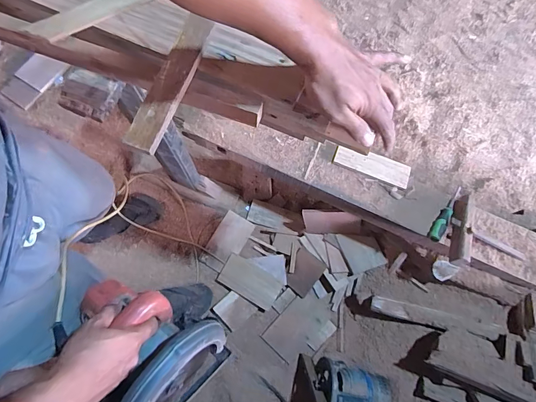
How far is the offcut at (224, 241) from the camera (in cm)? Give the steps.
Opposite edges: (242, 217), (211, 268)
Actual size parallel to the image plane ≈ 21.3 cm
Apparent size = √((242 − 211)² + (268 − 217)²) = 60 px
Focal length ≈ 350 px
Distance from the camera = focal length × actual size / apparent size = 350 × 21.3 / 60 = 124.2 cm
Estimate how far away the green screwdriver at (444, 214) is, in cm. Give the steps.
Opposite edges: (459, 186), (432, 240)
Actual size parallel to the image plane ≈ 16.4 cm
Apparent size = √((459 − 432)² + (240 − 186)²) = 60 px
Distance from the camera = focal length × actual size / apparent size = 350 × 16.4 / 60 = 95.7 cm
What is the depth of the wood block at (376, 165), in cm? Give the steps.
Opposite edges: (335, 151), (408, 180)
Actual size parallel to the image plane ≈ 22.3 cm
Apparent size = √((408 − 335)² + (180 − 151)²) = 79 px
Distance from the camera = focal length × actual size / apparent size = 350 × 22.3 / 79 = 98.8 cm
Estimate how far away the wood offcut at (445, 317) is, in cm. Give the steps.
Opposite edges: (370, 301), (504, 334)
Actual size parallel to the image plane ≈ 39.5 cm
Apparent size = √((504 − 370)² + (334 − 301)²) = 138 px
Distance from the camera = focal length × actual size / apparent size = 350 × 39.5 / 138 = 100.2 cm
